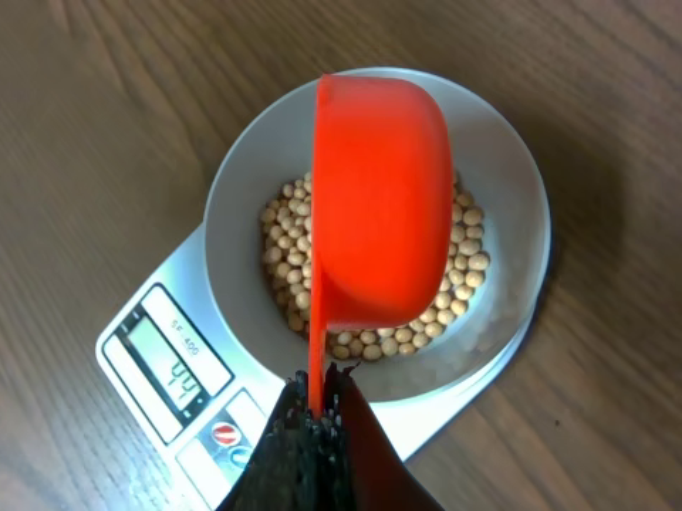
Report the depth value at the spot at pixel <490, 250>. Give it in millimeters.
~189 millimeters
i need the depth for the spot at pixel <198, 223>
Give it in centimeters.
~27 centimeters
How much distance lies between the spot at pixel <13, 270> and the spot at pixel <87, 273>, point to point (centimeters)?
~6 centimeters
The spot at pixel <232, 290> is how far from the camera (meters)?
~0.18 meters
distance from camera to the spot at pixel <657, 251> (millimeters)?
~220 millimeters
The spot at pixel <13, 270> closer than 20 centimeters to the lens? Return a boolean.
False
